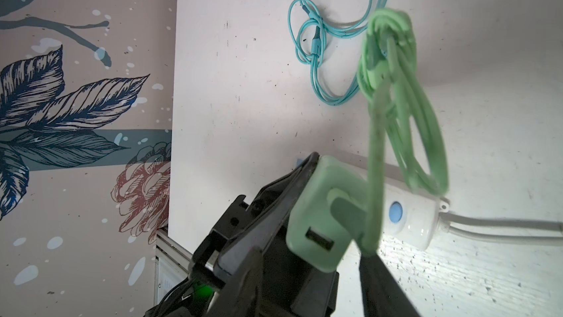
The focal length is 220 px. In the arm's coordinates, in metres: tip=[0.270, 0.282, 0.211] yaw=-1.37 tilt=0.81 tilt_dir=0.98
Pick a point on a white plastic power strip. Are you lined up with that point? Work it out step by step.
White plastic power strip: pixel (411, 212)
Going straight down, the gripper lands at: (309, 256)
Gap right in the image ≈ 0.004 m
Gap up in the image ≈ -0.020 m (measured in the arm's xy plane; from this camera angle, the point appears above the landing spot)
Image right, in the arm's axes = (cos(yaw), sin(yaw)) = (cos(-1.37), sin(-1.37)) = (0.199, -0.980)
Image up, in the arm's axes = (-sin(yaw), cos(yaw)) = (0.980, 0.199)
Move = gap right · image right + gap up · image up = 0.004 · (0.199, -0.980) + (-0.020) · (0.980, 0.199) = (-0.019, -0.008) m
New position = tip + move = (0.270, 0.282) + (-0.019, -0.008) = (0.251, 0.274) m
Length of the move = √((-0.019)² + (-0.008)²) = 0.021 m
Lined up (within 0.02 m)? 0.021 ≥ 0.02, so no
